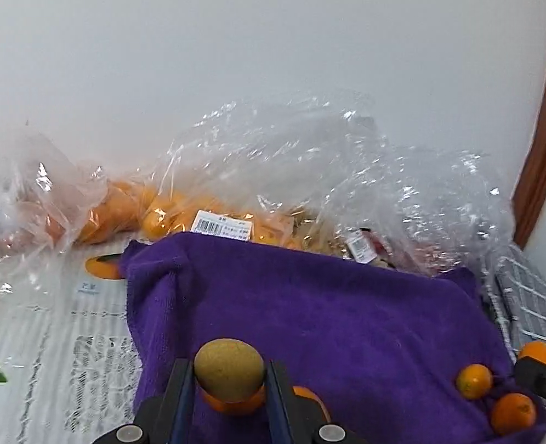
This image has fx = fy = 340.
> How far is the purple towel @ <321, 319> beyond the greenish-brown fruit @ <228, 369> as seen from the camera in inches?
6.9
> How far is the point at <465, 342> beyond the point at <451, 412> as seen from the camera in inches?
3.7
> How far is the point at <285, 189> beyond the point at <51, 255> as seen from the camera in inches?
6.4
> How far is the point at <159, 105> beyond the point at <303, 429> as seen from the camera in inches?
11.5
> How far off is the point at <235, 277> from whoever took this picture in inches?
11.3
